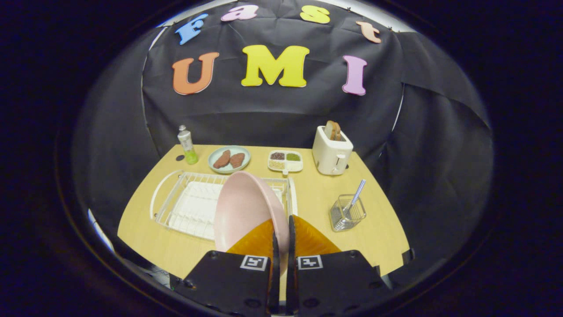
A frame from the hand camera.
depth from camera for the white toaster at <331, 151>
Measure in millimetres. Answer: approx. 556 millimetres
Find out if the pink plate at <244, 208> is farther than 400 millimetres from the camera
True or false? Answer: false
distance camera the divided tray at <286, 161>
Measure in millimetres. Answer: approx. 692 millimetres
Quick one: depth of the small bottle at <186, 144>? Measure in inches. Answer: approx. 21.7 inches
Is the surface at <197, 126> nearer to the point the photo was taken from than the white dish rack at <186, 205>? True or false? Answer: false
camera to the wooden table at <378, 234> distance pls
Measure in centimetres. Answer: approx. 36.4 centimetres
